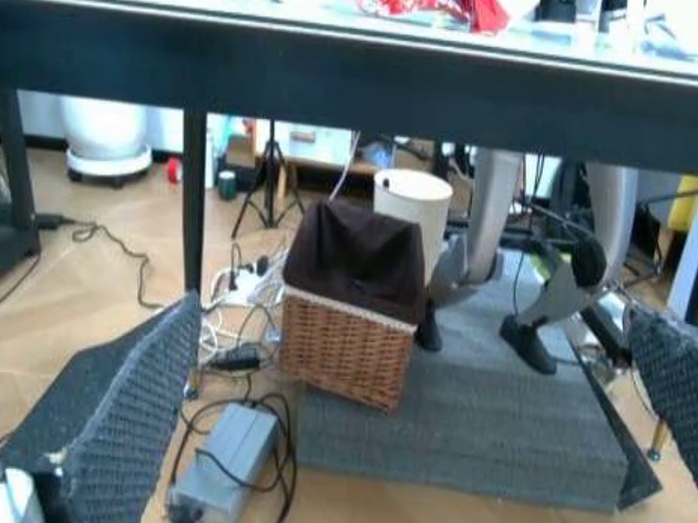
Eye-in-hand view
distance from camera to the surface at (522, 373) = 131.6 centimeters
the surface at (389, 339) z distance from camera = 108.5 centimeters
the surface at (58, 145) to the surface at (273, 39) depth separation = 247.2 centimeters
